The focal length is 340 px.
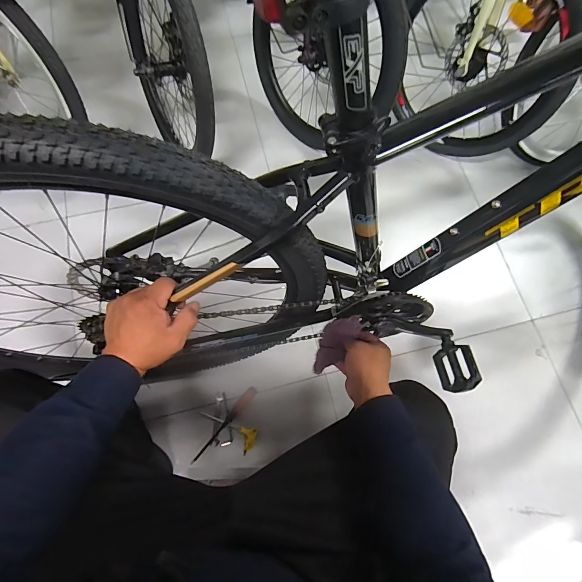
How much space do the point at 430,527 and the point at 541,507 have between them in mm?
696

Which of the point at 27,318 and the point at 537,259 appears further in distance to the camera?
the point at 537,259

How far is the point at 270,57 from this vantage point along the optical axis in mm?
987

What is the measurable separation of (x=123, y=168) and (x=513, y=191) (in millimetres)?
469

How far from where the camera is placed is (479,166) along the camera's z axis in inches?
41.91

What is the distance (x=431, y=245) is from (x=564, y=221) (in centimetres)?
74.4

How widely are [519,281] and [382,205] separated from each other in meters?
0.468

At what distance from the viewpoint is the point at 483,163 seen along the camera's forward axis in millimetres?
1064

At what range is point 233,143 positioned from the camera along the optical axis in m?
1.063

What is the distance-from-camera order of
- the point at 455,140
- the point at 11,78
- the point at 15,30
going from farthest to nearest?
the point at 455,140 → the point at 11,78 → the point at 15,30

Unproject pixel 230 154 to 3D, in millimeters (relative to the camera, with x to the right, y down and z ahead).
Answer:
(-185, -419, 1048)

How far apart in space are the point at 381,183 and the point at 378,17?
1.523ft

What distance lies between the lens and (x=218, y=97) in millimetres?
1082

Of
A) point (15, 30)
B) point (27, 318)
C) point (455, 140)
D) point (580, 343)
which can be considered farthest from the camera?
point (455, 140)

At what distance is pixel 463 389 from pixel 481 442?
31.4cm

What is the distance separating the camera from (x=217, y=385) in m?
0.854

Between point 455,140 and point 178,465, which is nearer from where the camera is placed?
point 178,465

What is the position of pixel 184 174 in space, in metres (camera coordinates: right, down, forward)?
(-0.097, -0.107, 0.313)

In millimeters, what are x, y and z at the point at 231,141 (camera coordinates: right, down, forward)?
(-186, -464, 1064)

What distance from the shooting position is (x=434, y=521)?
347mm

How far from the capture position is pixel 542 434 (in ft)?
2.803

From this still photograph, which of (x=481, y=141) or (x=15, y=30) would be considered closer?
(x=15, y=30)

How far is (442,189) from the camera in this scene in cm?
105.5
